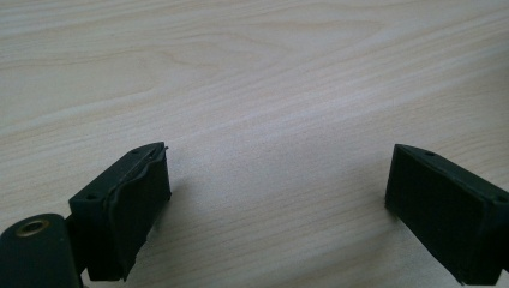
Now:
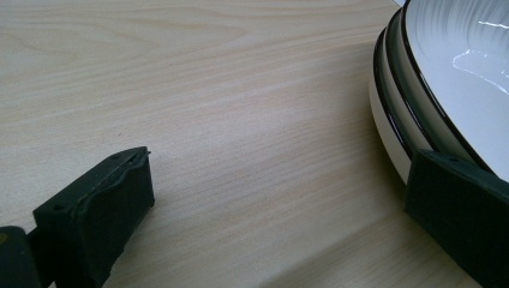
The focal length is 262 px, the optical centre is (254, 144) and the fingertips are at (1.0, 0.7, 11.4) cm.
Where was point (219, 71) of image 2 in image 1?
[359, 75]
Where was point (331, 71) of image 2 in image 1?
[499, 65]
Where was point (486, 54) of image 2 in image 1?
out of view
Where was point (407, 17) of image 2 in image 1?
out of view
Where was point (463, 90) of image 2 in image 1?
out of view
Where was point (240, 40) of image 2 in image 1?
[378, 35]
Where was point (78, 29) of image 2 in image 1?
[216, 40]
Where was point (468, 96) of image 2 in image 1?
out of view
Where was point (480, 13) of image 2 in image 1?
out of view
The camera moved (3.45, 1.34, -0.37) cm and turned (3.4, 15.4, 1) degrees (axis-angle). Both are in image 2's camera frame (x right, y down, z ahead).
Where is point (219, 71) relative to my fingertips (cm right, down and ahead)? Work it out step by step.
Match in image 1: (359, 75)
Lens distortion: small
With the camera's turn undone = (359, 75) rotated by (-3.4, -15.4, -1) degrees = (282, 94)
Disparity in x = 282 - 219 = 63 px
Pixels from centre = 282 - 254 = 28 px
Depth = (focal length * move right - pixels from centre * move ahead) / disparity = (262 * 3.45 - 28 * (-0.37)) / 63 = (903.9 - (-10.36)) / 63 = 914.26 / 63 = 14.5 cm
Right of the camera = (x - centre x) * depth / focal length = (219 - 254) * 14.5 / 262 = -1.9 cm
Down from the camera = (y - centre y) * depth / focal length = (71 - 144) * 14.5 / 262 = -4.0 cm
From the fingertips = (right, down, depth) - fingertips = (-1.9, -4.0, 14.5) - (1.0, 0.7, 11.4) = (-2.9, -4.7, 3.1) cm
Between the fingers? no
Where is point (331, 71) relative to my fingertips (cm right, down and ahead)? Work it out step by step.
Match in image 1: (499, 65)
Lens distortion: small
With the camera's turn undone = (499, 65) rotated by (-3.4, -15.4, -1) degrees = (388, 91)
Disparity in x = 388 - 331 = 57 px
Pixels from centre = 388 - 254 = 134 px
Depth = (focal length * move right - pixels from centre * move ahead) / disparity = (262 * 3.45 - 134 * (-0.37)) / 57 = (903.9 - (-49.58)) / 57 = 953.48 / 57 = 16.7 cm
Right of the camera = (x - centre x) * depth / focal length = (331 - 254) * 16.7 / 262 = 4.9 cm
Down from the camera = (y - centre y) * depth / focal length = (71 - 144) * 16.7 / 262 = -4.7 cm
From the fingertips = (right, down, depth) - fingertips = (4.9, -4.7, 16.7) - (1.0, 0.7, 11.4) = (3.9, -5.4, 5.3) cm
Between the fingers? no
